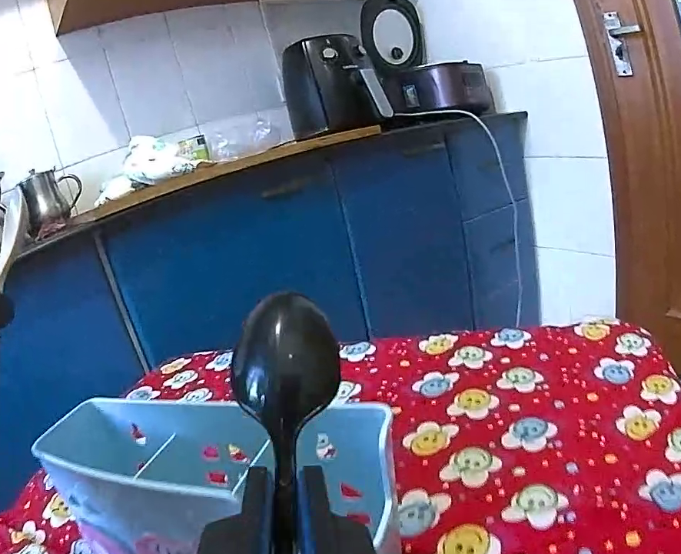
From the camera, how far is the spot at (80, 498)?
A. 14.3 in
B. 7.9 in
B. 7.9 in
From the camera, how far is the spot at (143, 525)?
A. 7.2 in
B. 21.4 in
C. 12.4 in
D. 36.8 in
A. 7.2 in
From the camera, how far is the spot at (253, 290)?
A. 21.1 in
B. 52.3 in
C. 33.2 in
C. 33.2 in
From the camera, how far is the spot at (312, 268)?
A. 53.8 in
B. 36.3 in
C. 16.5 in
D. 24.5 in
B. 36.3 in
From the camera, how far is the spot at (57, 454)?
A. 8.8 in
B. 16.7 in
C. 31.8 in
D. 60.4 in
A. 8.8 in
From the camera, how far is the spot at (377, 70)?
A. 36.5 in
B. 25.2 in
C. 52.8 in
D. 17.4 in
C. 52.8 in
